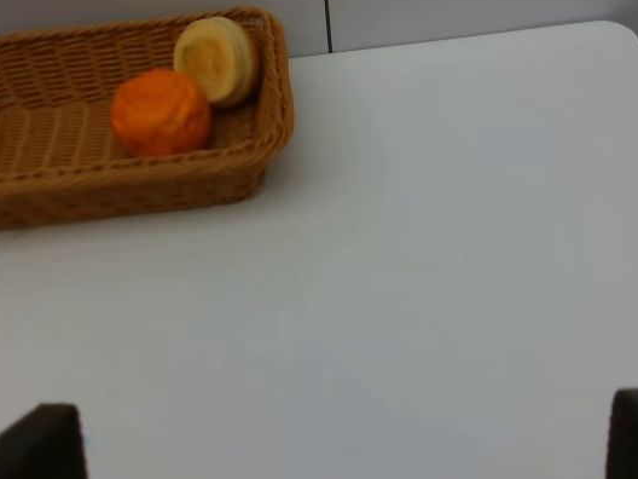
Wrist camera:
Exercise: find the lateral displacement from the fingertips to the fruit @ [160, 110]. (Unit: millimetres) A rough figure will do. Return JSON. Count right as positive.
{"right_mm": -119}

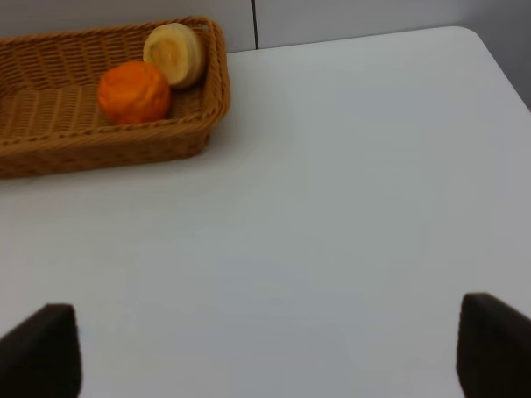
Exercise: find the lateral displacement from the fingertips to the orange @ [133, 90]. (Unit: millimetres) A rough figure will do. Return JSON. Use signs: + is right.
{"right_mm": -119}

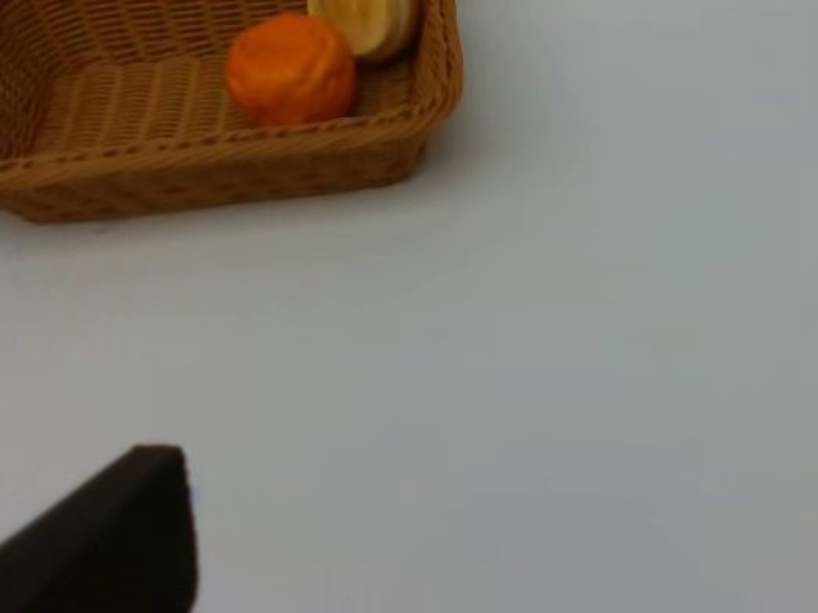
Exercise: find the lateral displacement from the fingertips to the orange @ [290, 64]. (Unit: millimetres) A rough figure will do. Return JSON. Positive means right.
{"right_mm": -119}

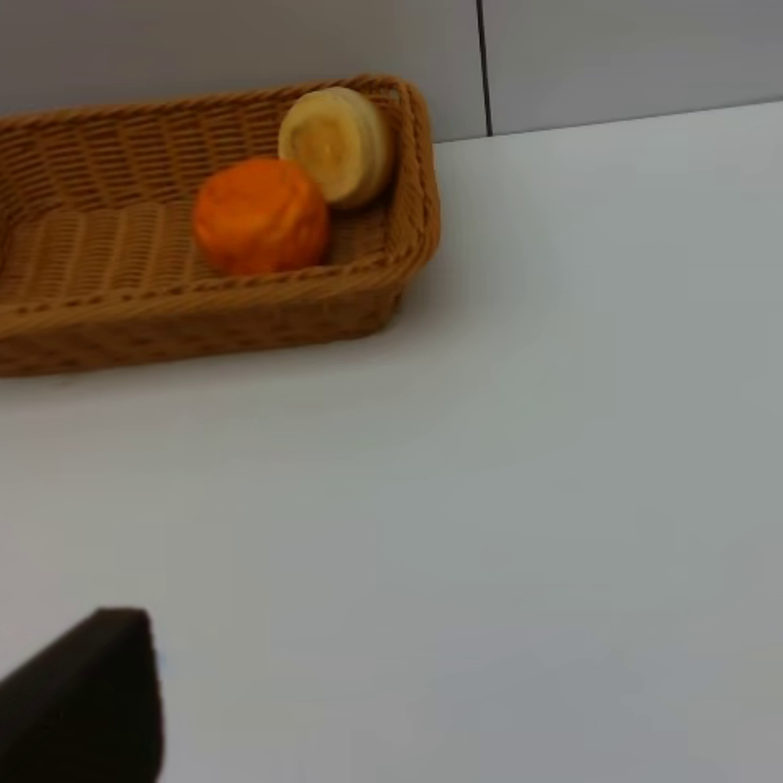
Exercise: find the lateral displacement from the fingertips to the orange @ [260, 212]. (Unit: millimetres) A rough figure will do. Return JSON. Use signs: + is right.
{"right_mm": -119}

